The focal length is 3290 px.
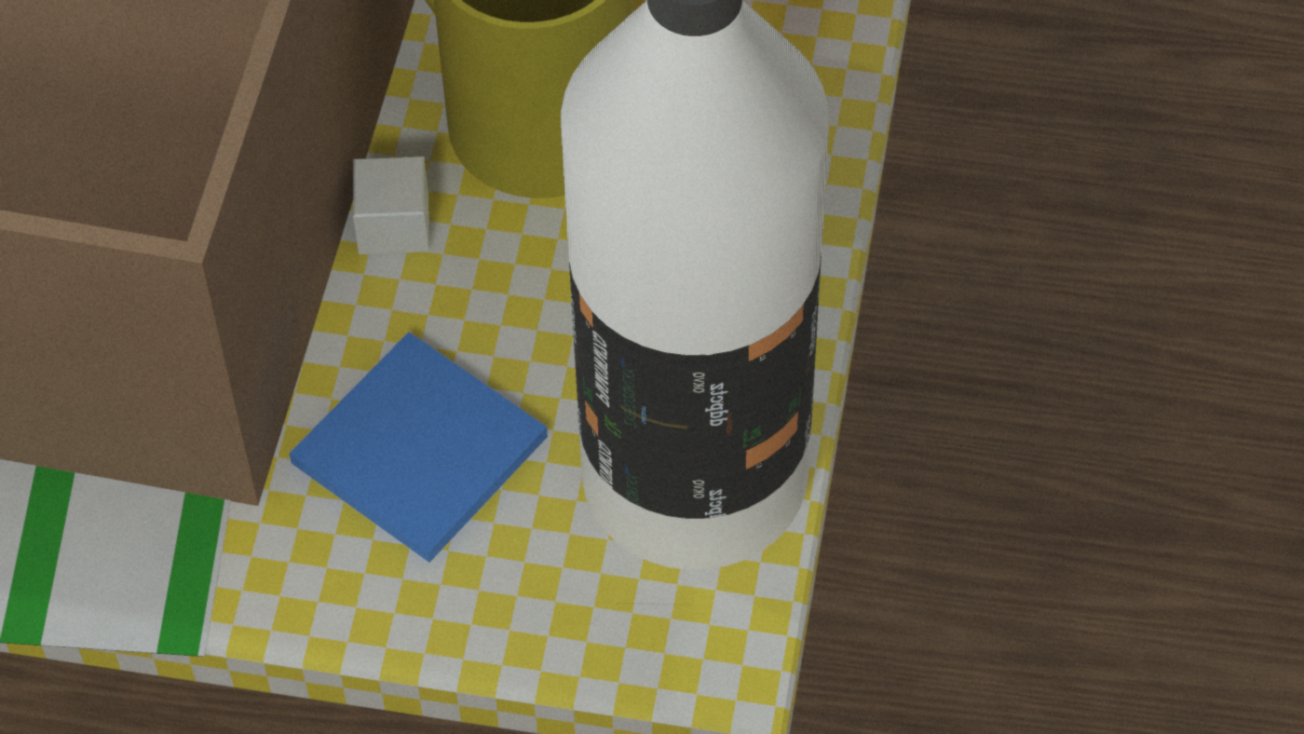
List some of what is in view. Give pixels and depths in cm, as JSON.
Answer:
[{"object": "cube", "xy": [390, 205], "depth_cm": 131.2}]

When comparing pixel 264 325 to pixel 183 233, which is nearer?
pixel 264 325

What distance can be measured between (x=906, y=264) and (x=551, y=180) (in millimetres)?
844

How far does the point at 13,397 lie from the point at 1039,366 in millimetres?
1002

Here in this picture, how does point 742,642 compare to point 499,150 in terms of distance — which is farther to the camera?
point 499,150

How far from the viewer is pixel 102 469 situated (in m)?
1.27

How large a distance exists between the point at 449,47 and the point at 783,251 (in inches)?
9.85

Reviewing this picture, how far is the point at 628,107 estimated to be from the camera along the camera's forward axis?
104.7 cm

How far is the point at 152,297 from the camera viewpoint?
3.789 ft

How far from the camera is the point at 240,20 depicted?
4.572 feet

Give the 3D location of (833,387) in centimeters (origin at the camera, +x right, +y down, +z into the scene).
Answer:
(7.1, 0.8, 129.8)

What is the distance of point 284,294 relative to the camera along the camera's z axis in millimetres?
1257

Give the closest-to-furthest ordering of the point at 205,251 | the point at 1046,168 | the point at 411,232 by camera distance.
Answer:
the point at 205,251 < the point at 411,232 < the point at 1046,168

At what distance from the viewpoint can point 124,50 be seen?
1.39 metres

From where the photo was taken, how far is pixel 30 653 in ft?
4.16

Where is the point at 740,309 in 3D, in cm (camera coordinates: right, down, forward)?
(3.0, -1.9, 110.5)

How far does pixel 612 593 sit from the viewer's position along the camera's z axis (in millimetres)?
1251

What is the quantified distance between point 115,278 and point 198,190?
203 mm
